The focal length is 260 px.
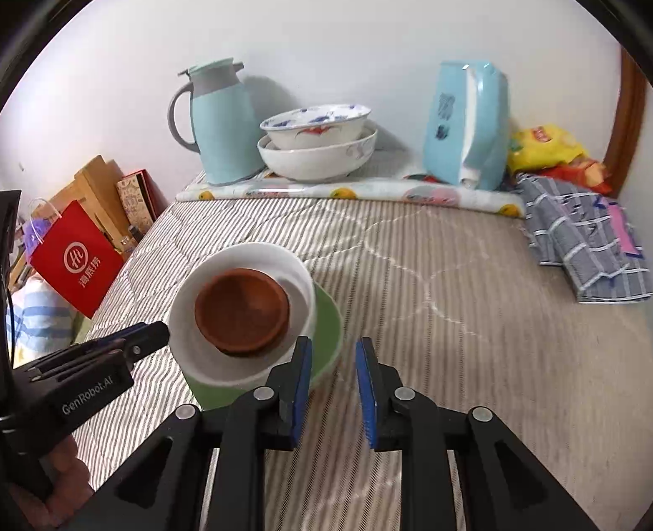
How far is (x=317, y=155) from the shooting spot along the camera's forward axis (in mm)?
320

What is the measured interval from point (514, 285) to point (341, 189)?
25.8 cm

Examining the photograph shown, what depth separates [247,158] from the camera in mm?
431

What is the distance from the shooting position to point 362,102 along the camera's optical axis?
415mm

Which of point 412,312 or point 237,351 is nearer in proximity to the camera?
point 237,351

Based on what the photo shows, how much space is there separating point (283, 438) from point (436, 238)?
286 millimetres

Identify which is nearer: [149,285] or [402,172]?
[149,285]

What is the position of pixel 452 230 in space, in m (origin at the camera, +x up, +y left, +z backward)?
(0.047, -0.162, -0.301)

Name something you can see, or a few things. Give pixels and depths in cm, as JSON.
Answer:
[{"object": "white bowl", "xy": [295, 283], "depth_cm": 19.7}, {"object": "green plate", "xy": [329, 324], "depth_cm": 18.8}, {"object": "bed cover", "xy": [495, 329], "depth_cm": 20.6}, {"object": "brown bowl", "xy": [241, 312], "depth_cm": 19.5}]

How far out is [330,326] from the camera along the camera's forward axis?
0.616 feet

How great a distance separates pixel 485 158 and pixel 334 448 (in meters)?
0.361

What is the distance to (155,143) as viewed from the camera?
545 mm

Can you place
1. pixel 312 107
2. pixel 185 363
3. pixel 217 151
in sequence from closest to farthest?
pixel 185 363
pixel 217 151
pixel 312 107

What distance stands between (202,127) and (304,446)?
1.561 ft

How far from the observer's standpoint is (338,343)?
18.1 cm

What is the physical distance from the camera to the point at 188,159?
578 mm

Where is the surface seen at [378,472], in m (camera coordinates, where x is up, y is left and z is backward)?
(-0.155, -0.038, -0.144)

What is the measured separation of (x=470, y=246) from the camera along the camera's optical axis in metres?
0.279
